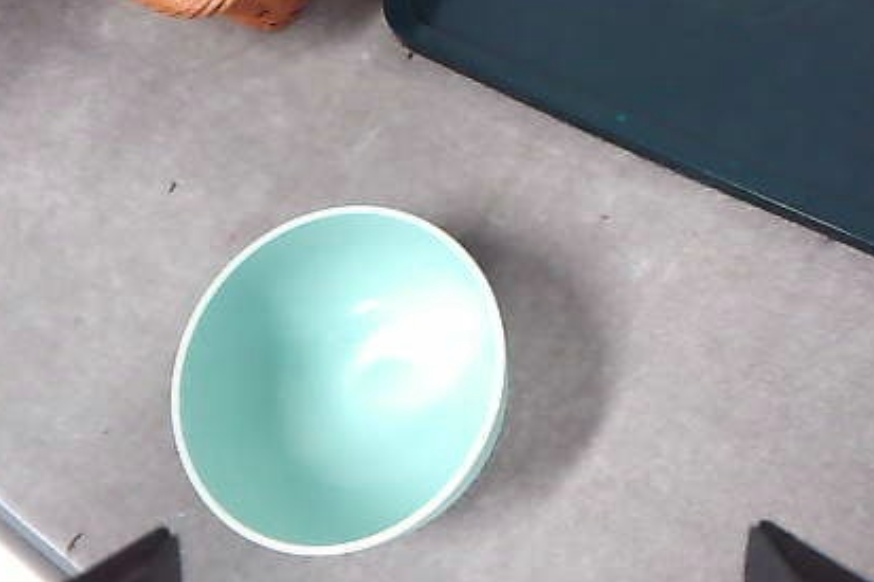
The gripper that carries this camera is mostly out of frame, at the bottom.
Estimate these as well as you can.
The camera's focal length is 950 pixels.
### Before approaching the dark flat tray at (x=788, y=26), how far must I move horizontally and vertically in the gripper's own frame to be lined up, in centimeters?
Go 12.2 cm right and 4.7 cm up.

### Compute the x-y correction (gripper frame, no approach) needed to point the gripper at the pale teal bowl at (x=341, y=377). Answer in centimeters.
It's 4.8 cm left and 8.2 cm down.

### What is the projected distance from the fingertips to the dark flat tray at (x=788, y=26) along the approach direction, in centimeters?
Something like 27.4 cm.

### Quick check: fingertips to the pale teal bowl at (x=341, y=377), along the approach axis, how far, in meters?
Approximately 0.237 m.

